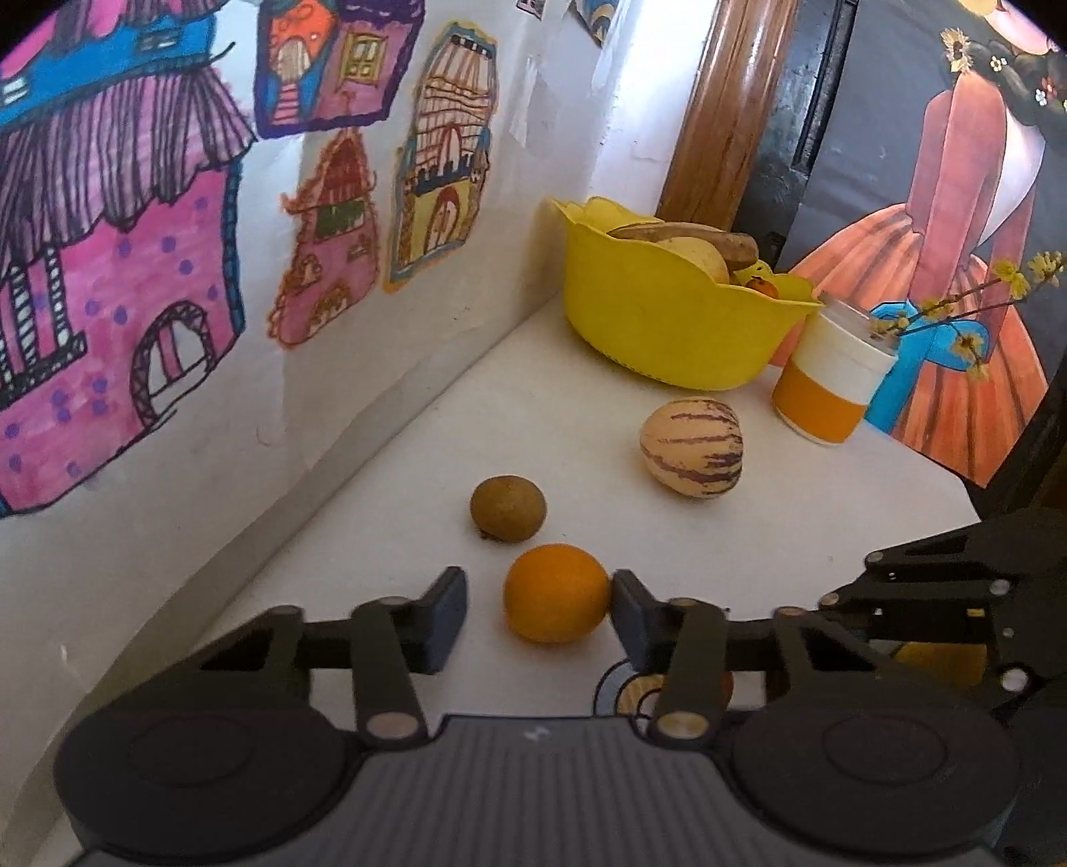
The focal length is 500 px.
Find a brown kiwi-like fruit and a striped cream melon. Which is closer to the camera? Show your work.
Brown kiwi-like fruit: at (507, 509), depth ≈ 18.4 cm
Striped cream melon: at (692, 447), depth ≈ 22.5 cm
Comparison: 18.4 < 22.5
Closer: brown kiwi-like fruit
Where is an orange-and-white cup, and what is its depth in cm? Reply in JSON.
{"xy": [827, 384], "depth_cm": 32.4}
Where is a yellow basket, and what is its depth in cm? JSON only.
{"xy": [657, 321], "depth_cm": 29.4}
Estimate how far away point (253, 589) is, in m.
0.142
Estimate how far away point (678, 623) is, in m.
0.106
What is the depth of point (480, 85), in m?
0.154
